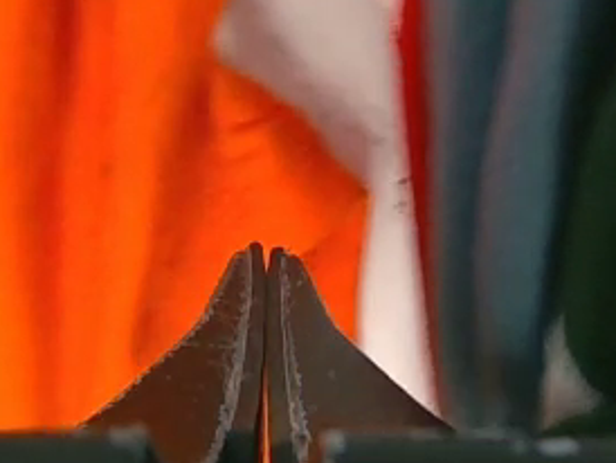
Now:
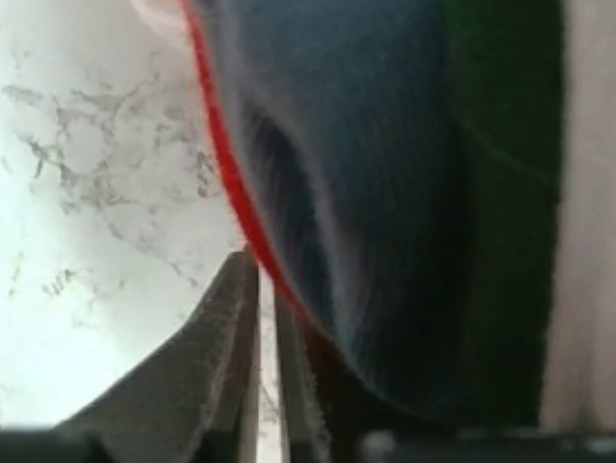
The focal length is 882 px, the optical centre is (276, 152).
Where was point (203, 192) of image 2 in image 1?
hidden
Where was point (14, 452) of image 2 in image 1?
on the gripper
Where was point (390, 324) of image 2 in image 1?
moved
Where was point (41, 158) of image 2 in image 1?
out of view
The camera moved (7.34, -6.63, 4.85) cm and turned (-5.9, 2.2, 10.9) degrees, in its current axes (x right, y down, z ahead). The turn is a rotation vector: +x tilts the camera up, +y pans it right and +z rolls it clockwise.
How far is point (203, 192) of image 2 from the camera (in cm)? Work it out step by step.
Same point in image 1: hidden, so can't triangulate
Depth: about 16.3 cm
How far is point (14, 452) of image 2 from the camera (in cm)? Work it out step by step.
Same point in image 1: it moves with the camera, so can't triangulate
Depth: about 3.3 cm
